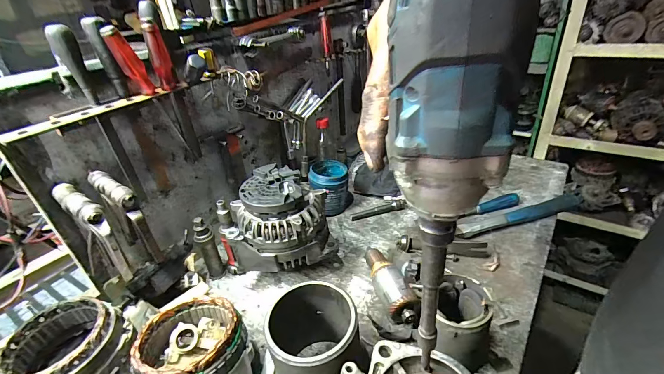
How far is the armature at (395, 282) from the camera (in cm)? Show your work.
Endpoints: (366, 250), (416, 326)
True size ≈ 15.3 cm
Apparent size = sqrt((416 - 366)^2 + (326 - 250)^2) = 91 px
Focal length ≈ 320 px
Distance = focal length * true size / apparent size = 320 * 15.3 / 91 = 53.8 cm
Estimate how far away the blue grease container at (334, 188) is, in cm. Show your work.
Endpoints: (330, 159), (330, 217)
True size ≈ 13.7 cm
Apparent size = 217 - 159 = 58 px
Distance = focal length * true size / apparent size = 320 * 13.7 / 58 = 75.6 cm
